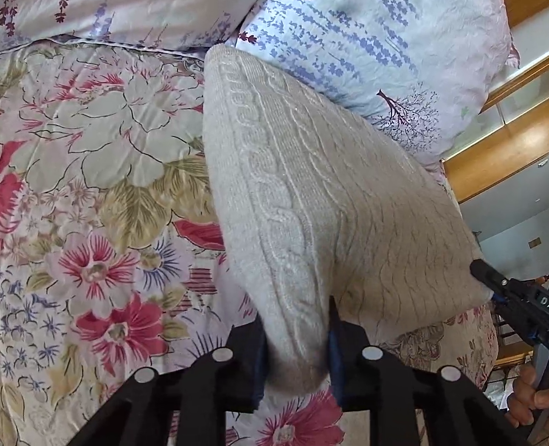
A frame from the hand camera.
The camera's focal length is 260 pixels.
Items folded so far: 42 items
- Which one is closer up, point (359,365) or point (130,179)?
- Point (359,365).
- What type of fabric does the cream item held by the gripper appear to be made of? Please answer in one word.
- Knit
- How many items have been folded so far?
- So far, 42 items have been folded.
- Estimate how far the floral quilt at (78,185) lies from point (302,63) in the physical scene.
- 208 millimeters.
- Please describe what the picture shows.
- A black gripper holds a cream cable-knit item above a floral-patterned bed covering, with printed pillows behind it and part of a person's hand visible at the right.
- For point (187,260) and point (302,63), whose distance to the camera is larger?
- Point (302,63).
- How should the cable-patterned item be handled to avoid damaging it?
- It should be gripped gently and lifted slowly so that the knit does not snag or stretch.
